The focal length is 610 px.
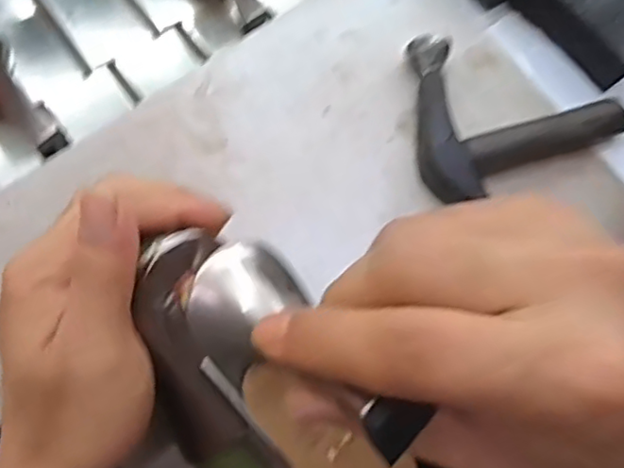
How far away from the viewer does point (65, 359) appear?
209mm

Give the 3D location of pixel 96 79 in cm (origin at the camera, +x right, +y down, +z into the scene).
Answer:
(-16.5, -11.9, 44.2)

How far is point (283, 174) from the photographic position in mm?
379

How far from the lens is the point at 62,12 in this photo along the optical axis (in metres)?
0.456

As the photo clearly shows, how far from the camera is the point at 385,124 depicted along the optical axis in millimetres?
398

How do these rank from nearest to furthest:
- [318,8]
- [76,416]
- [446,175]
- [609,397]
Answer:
1. [609,397]
2. [76,416]
3. [446,175]
4. [318,8]

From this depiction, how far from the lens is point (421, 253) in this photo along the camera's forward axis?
7.48 inches

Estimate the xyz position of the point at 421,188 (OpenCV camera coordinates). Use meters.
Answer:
(0.065, -0.030, 0.388)

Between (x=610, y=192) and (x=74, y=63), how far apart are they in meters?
0.379

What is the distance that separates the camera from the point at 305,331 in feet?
0.602

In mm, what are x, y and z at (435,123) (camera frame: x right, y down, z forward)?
(73, -68, 380)

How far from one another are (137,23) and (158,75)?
0.177ft

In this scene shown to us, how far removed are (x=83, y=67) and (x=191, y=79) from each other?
0.109 meters

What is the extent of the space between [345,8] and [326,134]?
0.100 meters

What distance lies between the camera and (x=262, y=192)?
37.4 cm

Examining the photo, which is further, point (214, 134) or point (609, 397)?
point (214, 134)

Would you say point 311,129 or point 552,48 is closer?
point 311,129

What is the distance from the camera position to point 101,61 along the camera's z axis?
44.8 cm

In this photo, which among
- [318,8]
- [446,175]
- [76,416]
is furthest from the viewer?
[318,8]

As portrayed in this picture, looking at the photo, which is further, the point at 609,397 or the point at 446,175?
the point at 446,175

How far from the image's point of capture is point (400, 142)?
1.300ft

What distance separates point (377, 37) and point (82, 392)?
1.012ft

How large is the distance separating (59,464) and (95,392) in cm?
3.4
